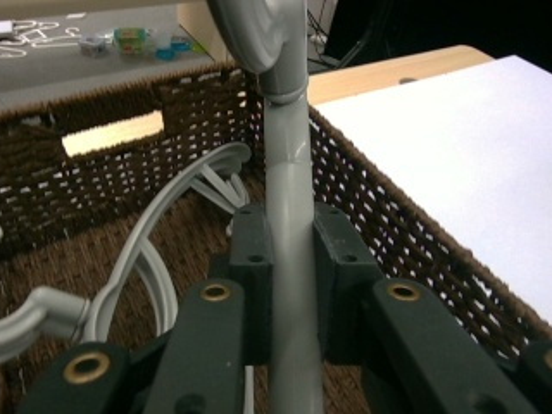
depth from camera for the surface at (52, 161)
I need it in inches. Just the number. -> 11
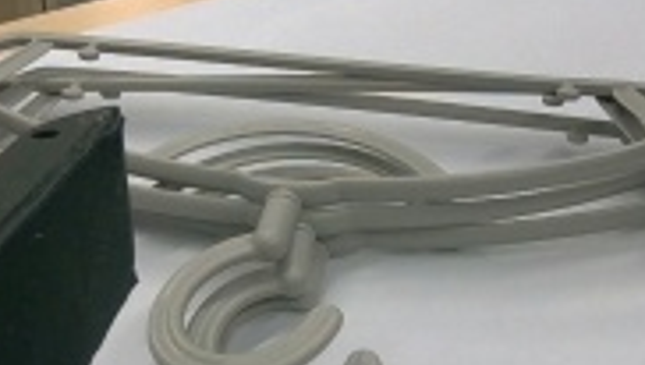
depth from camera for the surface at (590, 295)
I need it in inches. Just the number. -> 12
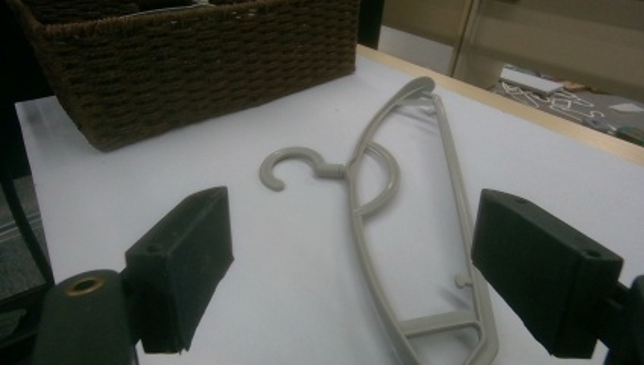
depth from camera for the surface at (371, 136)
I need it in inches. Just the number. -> 15
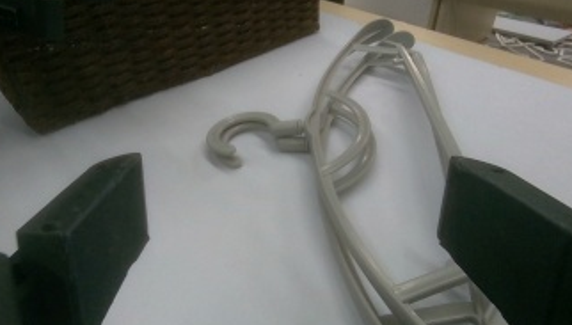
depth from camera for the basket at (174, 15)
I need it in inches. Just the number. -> 15
